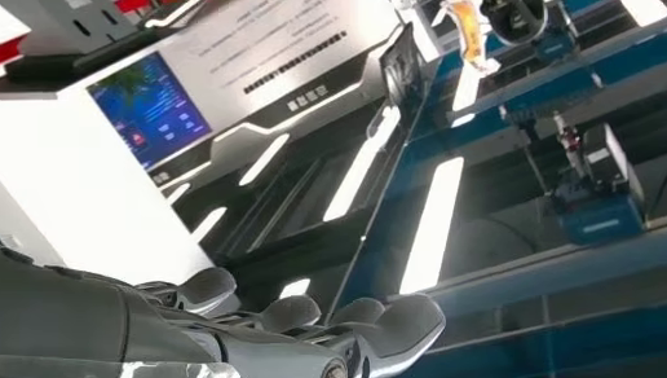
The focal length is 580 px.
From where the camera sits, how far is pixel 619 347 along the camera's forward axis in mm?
2246

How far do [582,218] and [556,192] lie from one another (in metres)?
0.159

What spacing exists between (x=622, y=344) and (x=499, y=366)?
1.518 ft

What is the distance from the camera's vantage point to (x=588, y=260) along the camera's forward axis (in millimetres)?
2386

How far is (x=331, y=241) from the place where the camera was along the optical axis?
12.604 ft

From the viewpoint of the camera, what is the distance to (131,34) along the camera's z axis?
4.621 ft

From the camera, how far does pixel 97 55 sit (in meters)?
1.307

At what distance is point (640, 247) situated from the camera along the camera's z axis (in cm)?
233.7

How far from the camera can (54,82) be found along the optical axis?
1236 mm

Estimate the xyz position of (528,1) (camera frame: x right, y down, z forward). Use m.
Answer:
(0.677, -0.655, 2.019)

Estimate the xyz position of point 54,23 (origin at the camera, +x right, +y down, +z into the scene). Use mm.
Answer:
(-645, -381, 1281)

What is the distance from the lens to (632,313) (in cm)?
218.4

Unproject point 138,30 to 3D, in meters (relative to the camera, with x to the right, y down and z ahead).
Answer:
(-0.497, -0.404, 1.428)

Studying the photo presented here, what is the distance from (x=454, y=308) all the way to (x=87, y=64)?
1964mm

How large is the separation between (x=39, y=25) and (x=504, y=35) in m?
1.602

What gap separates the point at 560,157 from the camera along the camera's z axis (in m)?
2.386
